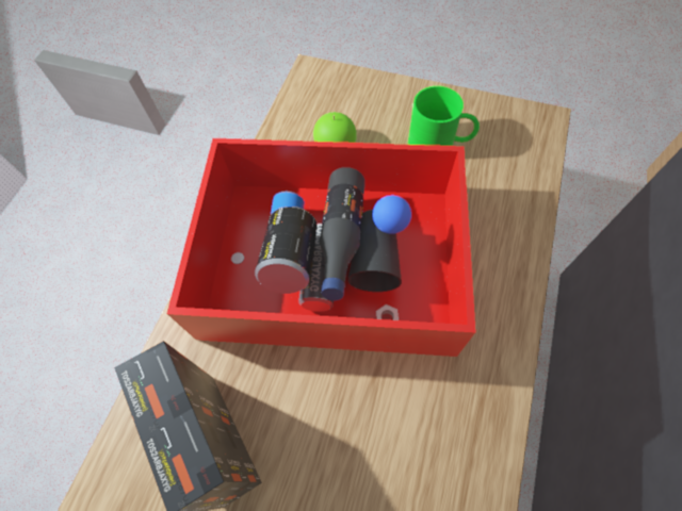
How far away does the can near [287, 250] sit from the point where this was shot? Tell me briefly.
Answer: Roughly 23.6 inches.
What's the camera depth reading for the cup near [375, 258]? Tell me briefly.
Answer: About 26.1 inches.
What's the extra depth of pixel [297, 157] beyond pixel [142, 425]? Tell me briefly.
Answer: Just about 11.0 inches.
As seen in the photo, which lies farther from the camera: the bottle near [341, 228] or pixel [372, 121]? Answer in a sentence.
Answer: Pixel [372, 121] is the more distant one.
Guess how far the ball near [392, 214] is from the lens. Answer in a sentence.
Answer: It's 25.4 inches away.
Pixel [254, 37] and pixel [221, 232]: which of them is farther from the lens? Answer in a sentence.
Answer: Pixel [254, 37] is more distant.
